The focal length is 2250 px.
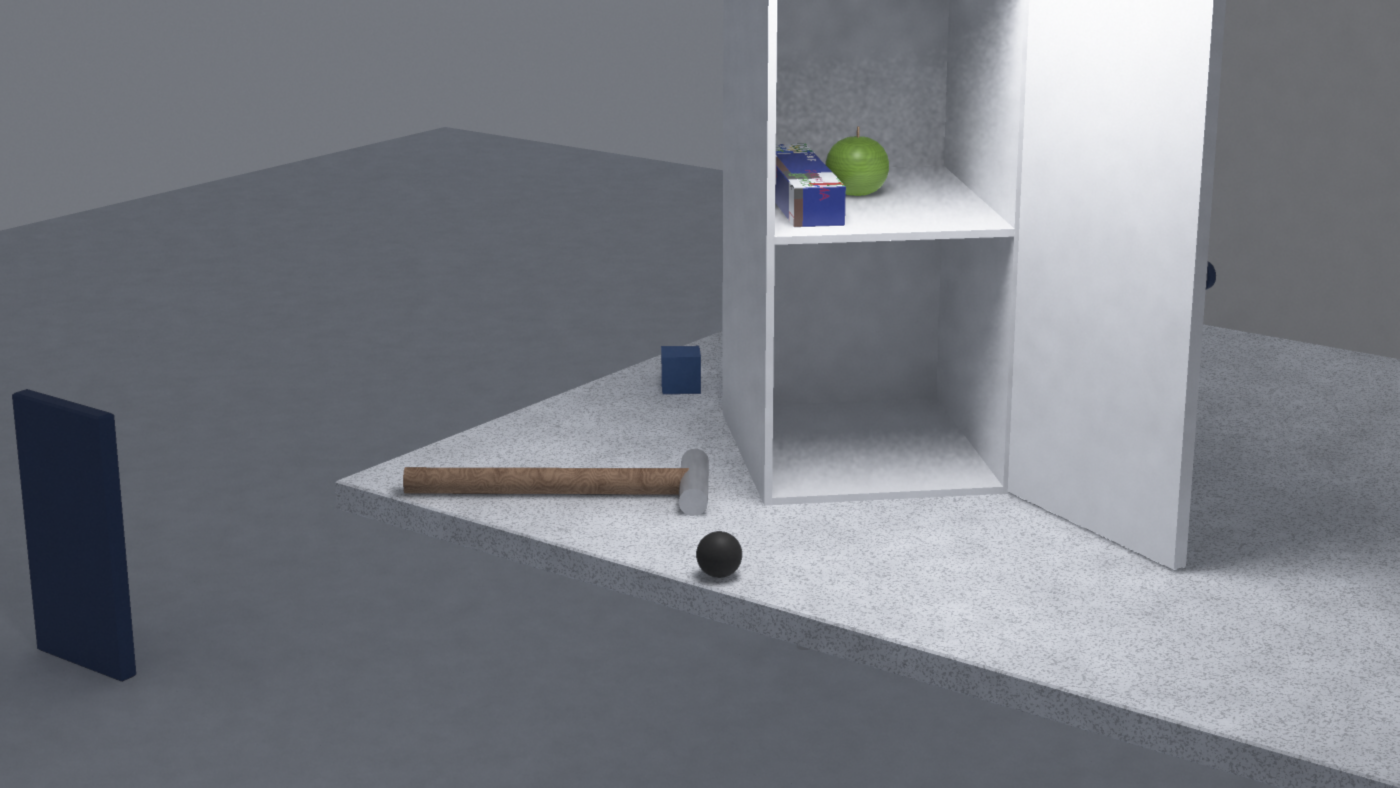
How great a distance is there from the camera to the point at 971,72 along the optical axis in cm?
216.7

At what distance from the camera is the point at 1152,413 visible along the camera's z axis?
1924 mm

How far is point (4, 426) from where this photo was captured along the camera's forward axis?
16.911 feet

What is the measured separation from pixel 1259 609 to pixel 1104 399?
0.767 ft

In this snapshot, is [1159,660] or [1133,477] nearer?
[1159,660]

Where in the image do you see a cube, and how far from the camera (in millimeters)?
(681, 369), 2398 millimeters

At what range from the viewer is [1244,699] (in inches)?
66.85

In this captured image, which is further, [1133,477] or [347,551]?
[347,551]

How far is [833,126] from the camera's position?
226.6 centimetres

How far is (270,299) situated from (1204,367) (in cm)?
407.9

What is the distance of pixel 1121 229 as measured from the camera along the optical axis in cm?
191.9

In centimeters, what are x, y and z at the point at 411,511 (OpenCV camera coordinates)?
(-26.9, 11.0, 210.1)

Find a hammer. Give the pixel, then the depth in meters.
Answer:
(570,481), 2.101 meters

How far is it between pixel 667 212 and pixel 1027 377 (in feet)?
16.854

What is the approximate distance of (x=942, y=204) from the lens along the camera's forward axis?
2.130 metres

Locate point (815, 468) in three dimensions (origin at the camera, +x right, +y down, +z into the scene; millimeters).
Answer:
(111, 72, 2164)

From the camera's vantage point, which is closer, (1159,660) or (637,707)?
(1159,660)

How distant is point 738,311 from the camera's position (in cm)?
220.0

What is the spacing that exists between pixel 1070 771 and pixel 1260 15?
2.613 metres
